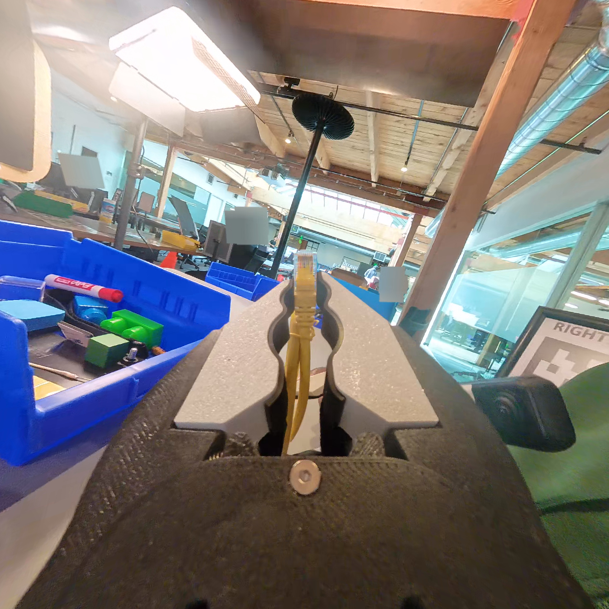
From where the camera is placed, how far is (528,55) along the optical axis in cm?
144.9

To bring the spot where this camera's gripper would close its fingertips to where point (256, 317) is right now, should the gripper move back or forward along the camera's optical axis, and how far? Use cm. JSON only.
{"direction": "back", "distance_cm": 5.3}

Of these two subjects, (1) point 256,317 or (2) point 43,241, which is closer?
(1) point 256,317

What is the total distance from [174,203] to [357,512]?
3.247m

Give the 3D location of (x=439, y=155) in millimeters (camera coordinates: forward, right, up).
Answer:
(4296, 2269, 2509)

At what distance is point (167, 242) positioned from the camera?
97.87 inches

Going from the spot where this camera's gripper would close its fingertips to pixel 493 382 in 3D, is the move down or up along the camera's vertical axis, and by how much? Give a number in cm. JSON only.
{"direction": "down", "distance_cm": 7.4}

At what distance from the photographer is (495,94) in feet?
5.201

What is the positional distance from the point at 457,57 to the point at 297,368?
2.539 metres

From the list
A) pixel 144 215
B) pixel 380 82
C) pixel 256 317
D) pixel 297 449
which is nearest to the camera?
pixel 256 317

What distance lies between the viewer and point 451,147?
11.689 ft

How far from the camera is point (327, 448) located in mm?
221

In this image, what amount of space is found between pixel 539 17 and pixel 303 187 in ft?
5.180

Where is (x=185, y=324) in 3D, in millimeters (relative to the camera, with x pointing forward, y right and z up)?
(341, -158, -27)

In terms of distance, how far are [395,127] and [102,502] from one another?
16.393ft

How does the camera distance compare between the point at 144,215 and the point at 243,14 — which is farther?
the point at 144,215

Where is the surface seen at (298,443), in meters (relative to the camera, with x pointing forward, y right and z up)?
(0.264, -0.006, -0.143)

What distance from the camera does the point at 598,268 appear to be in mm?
3067

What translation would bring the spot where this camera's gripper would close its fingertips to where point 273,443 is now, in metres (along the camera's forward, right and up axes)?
(0.039, -0.024, -0.121)

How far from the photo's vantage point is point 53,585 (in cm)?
4.1

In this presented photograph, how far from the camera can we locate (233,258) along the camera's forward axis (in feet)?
7.895

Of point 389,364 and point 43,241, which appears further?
point 43,241

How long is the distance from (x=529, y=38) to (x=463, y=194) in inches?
34.35

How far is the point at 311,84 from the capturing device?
348.9 cm

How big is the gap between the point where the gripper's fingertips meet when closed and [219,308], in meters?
0.212

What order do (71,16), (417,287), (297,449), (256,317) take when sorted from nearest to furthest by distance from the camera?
1. (256,317)
2. (297,449)
3. (417,287)
4. (71,16)

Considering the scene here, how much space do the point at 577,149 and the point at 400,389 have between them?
156.74 inches
